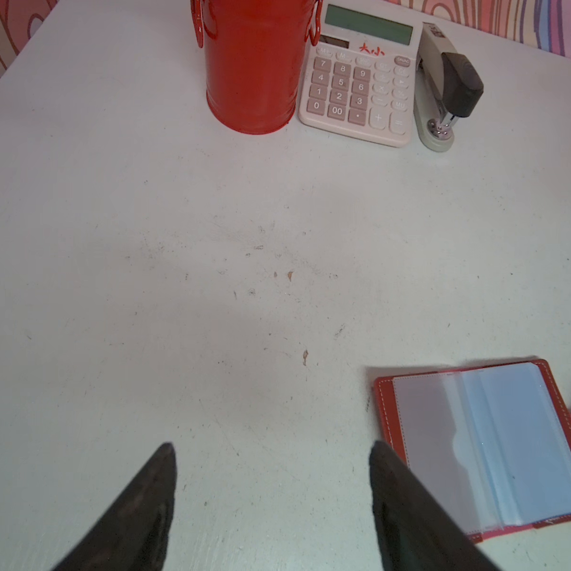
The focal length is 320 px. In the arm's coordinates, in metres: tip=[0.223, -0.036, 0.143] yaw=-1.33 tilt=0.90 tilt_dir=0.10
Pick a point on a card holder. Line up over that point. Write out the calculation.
Card holder: at (491, 446)
Spot straight below the gripper: (239, 446)
Error right in the picture ≈ 0.180 m
Error up in the picture ≈ -0.001 m
Picture right, in the arm's axes = (cos(yaw), sin(yaw)) = (cos(-1.33), sin(-1.33)) = (0.238, -0.971)
Picture up, in the arm's axes = (-sin(yaw), cos(yaw)) = (0.971, 0.238)
Move = error right · picture right + error up · picture up = 0.180 · (0.238, -0.971) + (-0.001) · (0.971, 0.238) = (0.042, -0.175) m
New position = tip + move = (0.223, -0.036) + (0.042, -0.175) = (0.265, -0.211) m
Distance to move = √(0.042² + (-0.175)²) = 0.180 m
Already lined up (within 0.02 m)? 0.180 ≥ 0.02, so no
